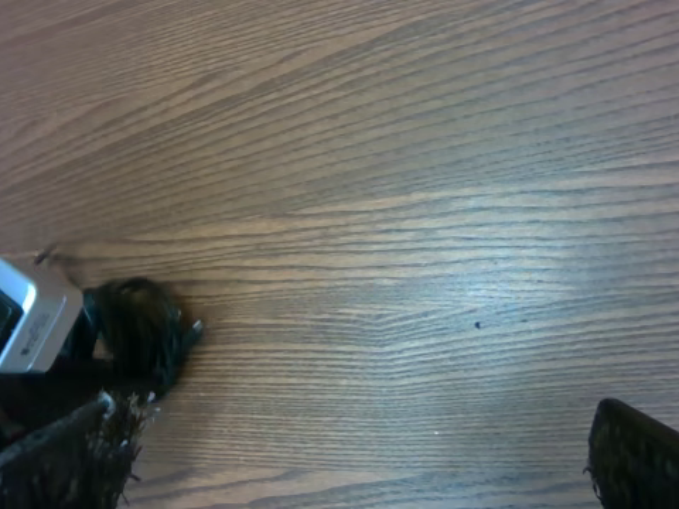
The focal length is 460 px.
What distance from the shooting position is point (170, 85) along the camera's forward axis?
1.210ft

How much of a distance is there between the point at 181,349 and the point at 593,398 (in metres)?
0.25

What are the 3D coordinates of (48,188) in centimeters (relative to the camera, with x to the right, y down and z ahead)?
(-24.3, -5.5, 39.8)

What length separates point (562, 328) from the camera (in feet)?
0.79

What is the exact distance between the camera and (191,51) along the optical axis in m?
0.37

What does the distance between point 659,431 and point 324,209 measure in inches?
9.66

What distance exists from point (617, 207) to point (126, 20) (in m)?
0.41

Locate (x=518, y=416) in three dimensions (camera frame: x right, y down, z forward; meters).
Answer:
(0.097, 0.088, 0.242)

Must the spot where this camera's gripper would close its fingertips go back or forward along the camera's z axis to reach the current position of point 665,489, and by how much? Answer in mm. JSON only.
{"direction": "back", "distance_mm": 24}

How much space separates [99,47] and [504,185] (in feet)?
1.19

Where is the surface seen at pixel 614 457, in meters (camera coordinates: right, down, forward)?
(0.053, 0.039, 0.084)

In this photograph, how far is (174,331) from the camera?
0.31 meters

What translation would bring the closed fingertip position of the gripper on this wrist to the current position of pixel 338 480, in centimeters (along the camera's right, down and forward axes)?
(-0.6, 9.9, 17.7)

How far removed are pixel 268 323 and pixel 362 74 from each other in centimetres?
17.8

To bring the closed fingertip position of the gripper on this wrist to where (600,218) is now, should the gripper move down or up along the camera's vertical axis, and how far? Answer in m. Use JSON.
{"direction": "up", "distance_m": 0.054}

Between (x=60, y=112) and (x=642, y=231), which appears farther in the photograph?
(x=60, y=112)

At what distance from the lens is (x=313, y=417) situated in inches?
11.18

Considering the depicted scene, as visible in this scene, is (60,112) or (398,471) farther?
(60,112)

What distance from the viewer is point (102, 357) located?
0.31 meters

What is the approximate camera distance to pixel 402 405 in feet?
0.87

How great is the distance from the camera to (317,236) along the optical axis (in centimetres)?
30.2

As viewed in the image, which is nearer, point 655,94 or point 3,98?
point 655,94

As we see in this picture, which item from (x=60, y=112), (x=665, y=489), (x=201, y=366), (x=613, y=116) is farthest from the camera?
(x=60, y=112)

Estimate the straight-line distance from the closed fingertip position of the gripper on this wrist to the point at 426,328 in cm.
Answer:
17.9

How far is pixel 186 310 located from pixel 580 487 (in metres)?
0.27

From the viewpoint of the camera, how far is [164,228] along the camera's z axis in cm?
34.8

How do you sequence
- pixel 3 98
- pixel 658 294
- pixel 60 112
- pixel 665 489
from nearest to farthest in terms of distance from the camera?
pixel 665 489 < pixel 658 294 < pixel 60 112 < pixel 3 98
